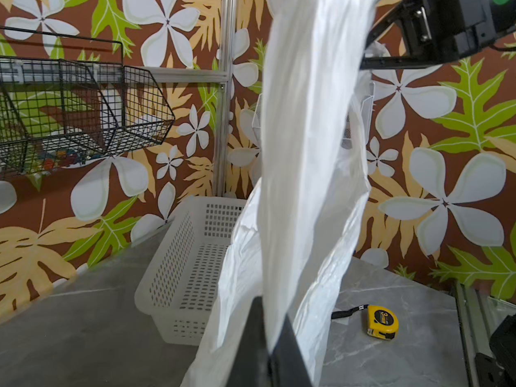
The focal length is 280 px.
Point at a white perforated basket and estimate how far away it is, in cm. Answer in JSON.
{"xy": [178, 287], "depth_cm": 55.0}
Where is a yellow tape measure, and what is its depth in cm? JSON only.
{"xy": [383, 322], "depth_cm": 51.6}
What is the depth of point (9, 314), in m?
0.48
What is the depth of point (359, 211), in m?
0.19
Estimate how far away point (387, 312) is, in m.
0.54
